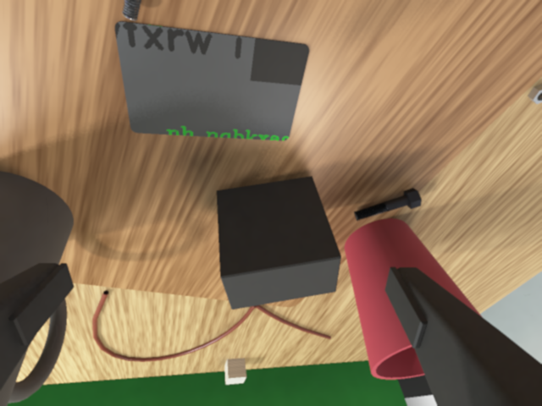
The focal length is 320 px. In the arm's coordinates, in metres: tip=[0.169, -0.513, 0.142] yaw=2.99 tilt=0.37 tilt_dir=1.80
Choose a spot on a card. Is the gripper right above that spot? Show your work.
Card: at (209, 82)
Spot straight below the gripper: (219, 109)
Offset right in the picture ≈ -0.003 m
Offset up in the picture ≈ 0.015 m
Picture right, in the arm's axes = (cos(yaw), sin(yaw)) = (cos(2.99), sin(2.99)) = (-0.989, 0.151)
Picture up, in the arm's axes = (-sin(yaw), cos(yaw)) = (-0.151, -0.989)
Move = offset right · picture right + offset up · picture up = -0.003 · (-0.989, 0.151) + 0.015 · (-0.151, -0.989) = (0.001, -0.015) m
Goal = tip + move = (0.169, -0.513) + (0.001, -0.015) = (0.170, -0.528) m
Length of the move = √(0.001² + (-0.015)²) = 0.015 m
Lined up (within 0.02 m)? 0.015 < 0.02, so yes
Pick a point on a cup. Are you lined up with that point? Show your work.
Cup: at (372, 299)
Spot straight below the gripper: (219, 109)
Offset right in the picture ≈ 0.091 m
Offset up in the picture ≈ -0.116 m
Picture right, in the arm's axes = (cos(yaw), sin(yaw)) = (cos(2.99), sin(2.99)) = (-0.989, 0.151)
Picture up, in the arm's axes = (-sin(yaw), cos(yaw)) = (-0.151, -0.989)
Move = offset right · picture right + offset up · picture up = 0.091 · (-0.989, 0.151) + (-0.116) · (-0.151, -0.989) = (-0.072, 0.128) m
Goal = tip + move = (0.169, -0.513) + (-0.072, 0.128) = (0.097, -0.385) m
Length of the move = √((-0.072)² + 0.128²) = 0.147 m
Lined up (within 0.02 m)? 0.147 ≥ 0.02, so no
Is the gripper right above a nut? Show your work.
Nut: at (536, 94)
Spot straight below the gripper: (219, 109)
Offset right in the picture ≈ 0.183 m
Offset up in the picture ≈ 0.001 m
Picture right, in the arm's axes = (cos(yaw), sin(yaw)) = (cos(2.99), sin(2.99)) = (-0.989, 0.151)
Picture up, in the arm's axes = (-sin(yaw), cos(yaw)) = (-0.151, -0.989)
Move = offset right · picture right + offset up · picture up = 0.183 · (-0.989, 0.151) + 0.001 · (-0.151, -0.989) = (-0.181, 0.027) m
Goal = tip + move = (0.169, -0.513) + (-0.181, 0.027) = (-0.012, -0.486) m
Length of the move = √((-0.181)² + 0.027²) = 0.183 m
Lined up (within 0.02 m)? 0.183 ≥ 0.02, so no
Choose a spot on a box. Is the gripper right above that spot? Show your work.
Box: at (275, 243)
Spot straight below the gripper: (219, 109)
Offset right in the picture ≈ 0.023 m
Offset up in the picture ≈ -0.054 m
Picture right, in the arm's axes = (cos(yaw), sin(yaw)) = (cos(2.99), sin(2.99)) = (-0.989, 0.151)
Picture up, in the arm's axes = (-sin(yaw), cos(yaw)) = (-0.151, -0.989)
Move = offset right · picture right + offset up · picture up = 0.023 · (-0.989, 0.151) + (-0.054) · (-0.151, -0.989) = (-0.015, 0.057) m
Goal = tip + move = (0.169, -0.513) + (-0.015, 0.057) = (0.154, -0.456) m
Length of the move = √((-0.015)² + 0.057²) = 0.059 m
Lined up (within 0.02 m)? 0.059 ≥ 0.02, so no
